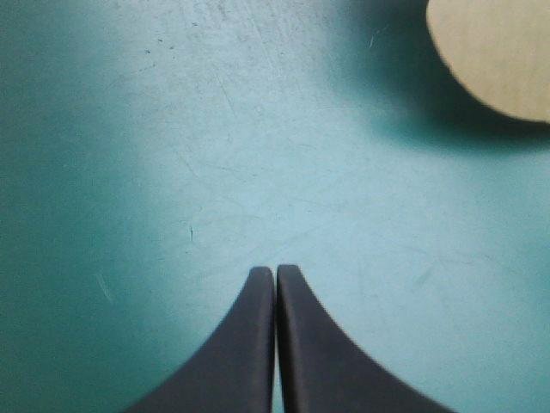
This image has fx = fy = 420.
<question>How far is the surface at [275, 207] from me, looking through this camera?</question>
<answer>Around 10.2 in.</answer>
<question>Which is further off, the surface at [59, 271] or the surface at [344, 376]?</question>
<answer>The surface at [59, 271].</answer>
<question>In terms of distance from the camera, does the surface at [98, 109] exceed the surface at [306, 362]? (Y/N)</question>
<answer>Y.</answer>
